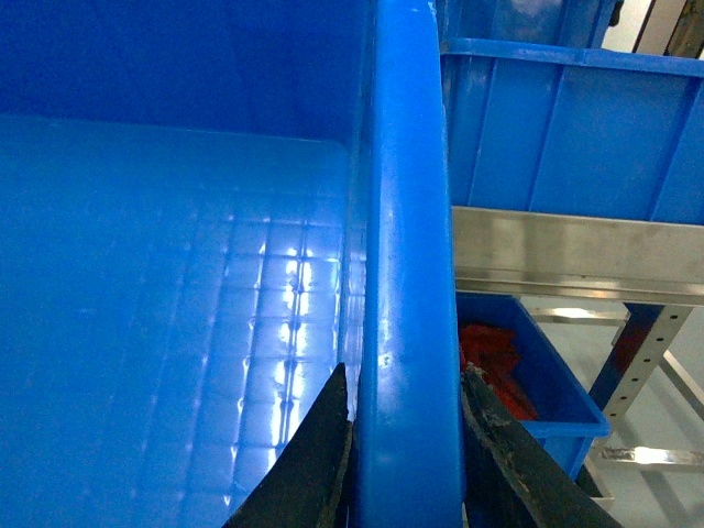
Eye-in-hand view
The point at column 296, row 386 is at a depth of 8.7in.
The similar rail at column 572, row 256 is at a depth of 19.3in.
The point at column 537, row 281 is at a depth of 19.7in.
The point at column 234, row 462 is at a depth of 8.1in.
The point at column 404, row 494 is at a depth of 2.7in.
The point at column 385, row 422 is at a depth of 2.9in.
